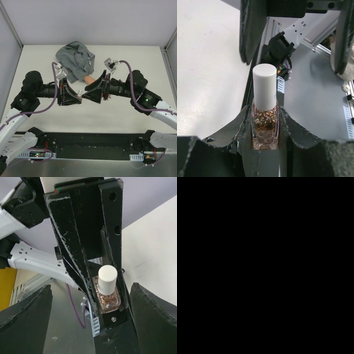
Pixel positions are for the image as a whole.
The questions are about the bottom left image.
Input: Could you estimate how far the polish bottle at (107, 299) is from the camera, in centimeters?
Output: I'd say 18.0 cm.
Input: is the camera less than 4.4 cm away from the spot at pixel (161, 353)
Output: No.
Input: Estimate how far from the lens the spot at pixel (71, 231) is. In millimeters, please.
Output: 181 mm from the camera.
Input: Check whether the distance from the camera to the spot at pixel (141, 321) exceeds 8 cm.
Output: Yes.
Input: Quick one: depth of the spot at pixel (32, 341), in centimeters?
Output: It's 10.2 cm away.
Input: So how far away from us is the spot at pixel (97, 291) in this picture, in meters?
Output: Estimated at 0.184 m.
